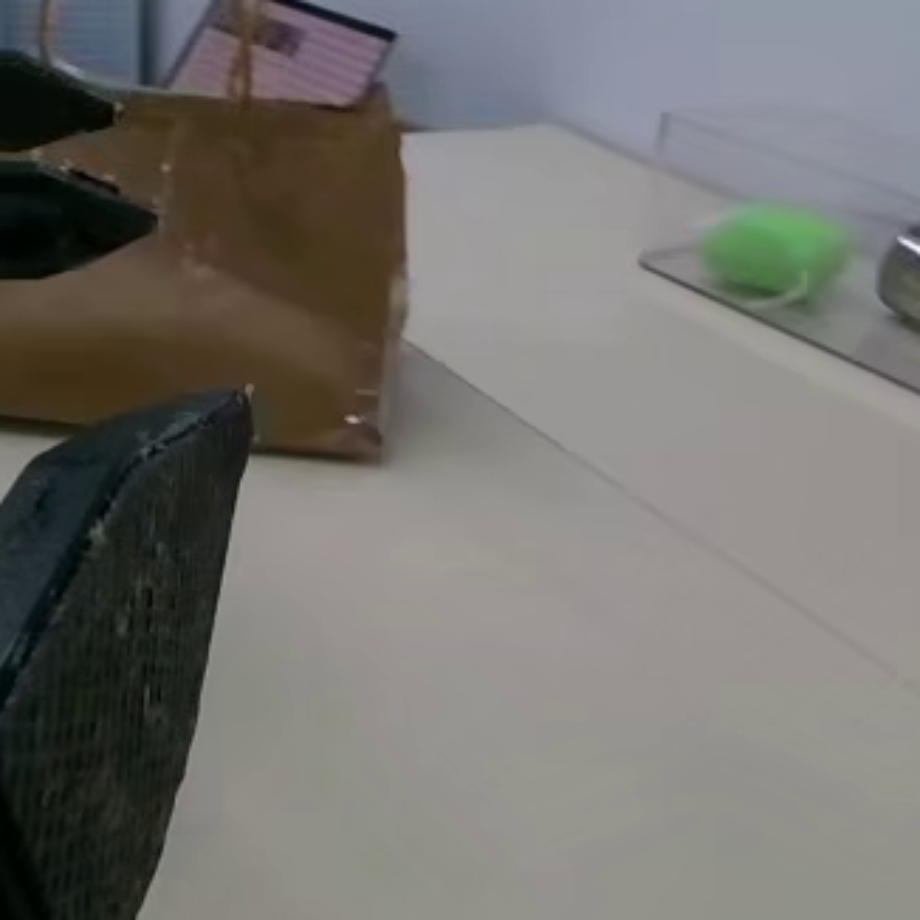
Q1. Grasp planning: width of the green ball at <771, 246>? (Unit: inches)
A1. 2 in.

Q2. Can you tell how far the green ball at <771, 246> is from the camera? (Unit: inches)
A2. 25 in.

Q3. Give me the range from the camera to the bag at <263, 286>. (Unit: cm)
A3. 41 cm.

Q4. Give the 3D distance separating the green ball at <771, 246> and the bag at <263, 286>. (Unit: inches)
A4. 13 in.

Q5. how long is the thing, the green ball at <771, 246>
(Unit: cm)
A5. 9 cm.

